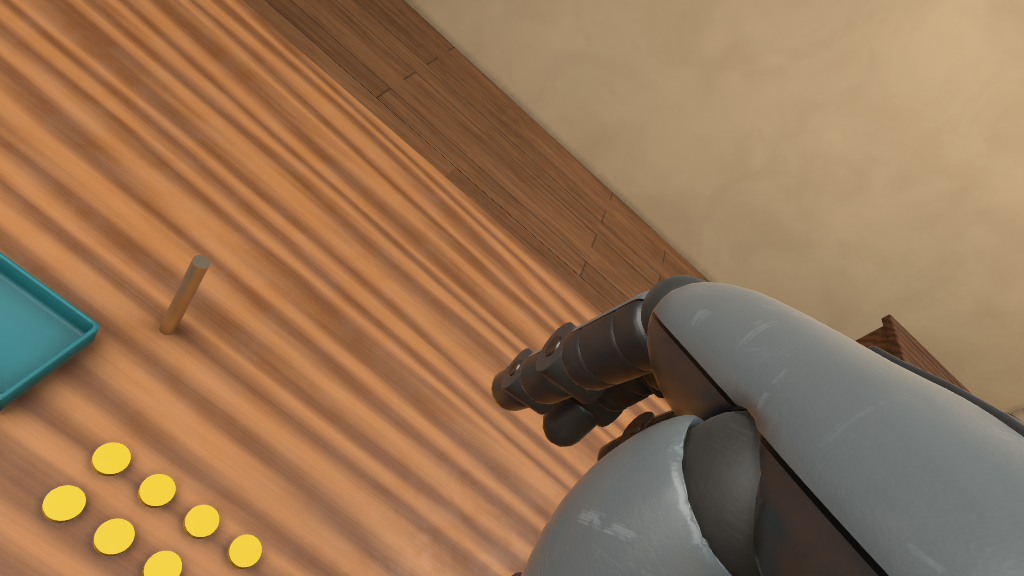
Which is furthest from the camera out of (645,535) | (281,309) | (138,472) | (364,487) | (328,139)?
(328,139)

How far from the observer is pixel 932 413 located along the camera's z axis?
0.07 m

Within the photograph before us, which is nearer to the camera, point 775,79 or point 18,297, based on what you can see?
point 18,297

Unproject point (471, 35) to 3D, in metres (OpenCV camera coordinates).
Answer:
(-0.210, -1.307, 3.157)

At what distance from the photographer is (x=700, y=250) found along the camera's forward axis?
3444mm

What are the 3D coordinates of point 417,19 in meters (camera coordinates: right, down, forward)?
(-0.485, -1.379, 3.133)

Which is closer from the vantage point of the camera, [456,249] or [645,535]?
[645,535]

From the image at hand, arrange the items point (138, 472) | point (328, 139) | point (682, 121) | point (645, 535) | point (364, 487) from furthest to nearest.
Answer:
point (682, 121), point (328, 139), point (364, 487), point (138, 472), point (645, 535)

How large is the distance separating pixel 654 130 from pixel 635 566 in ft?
10.70

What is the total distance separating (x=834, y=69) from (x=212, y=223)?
2847 millimetres

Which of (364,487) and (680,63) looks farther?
(680,63)

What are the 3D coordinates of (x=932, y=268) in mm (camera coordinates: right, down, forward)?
(2146, -100, 3113)

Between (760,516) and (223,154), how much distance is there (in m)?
0.91

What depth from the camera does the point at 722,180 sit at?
125.41 inches

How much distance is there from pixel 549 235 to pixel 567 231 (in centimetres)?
15.1

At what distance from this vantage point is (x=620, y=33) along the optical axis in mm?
2938

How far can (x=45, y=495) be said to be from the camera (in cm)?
52.3

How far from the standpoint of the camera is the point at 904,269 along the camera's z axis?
124.37 inches

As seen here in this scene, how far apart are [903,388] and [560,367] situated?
0.10 meters

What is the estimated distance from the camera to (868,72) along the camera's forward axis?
2720mm

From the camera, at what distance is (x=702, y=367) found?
3.90 inches

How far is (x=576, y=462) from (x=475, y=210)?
0.49 m

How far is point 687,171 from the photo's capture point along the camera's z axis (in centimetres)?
321.5
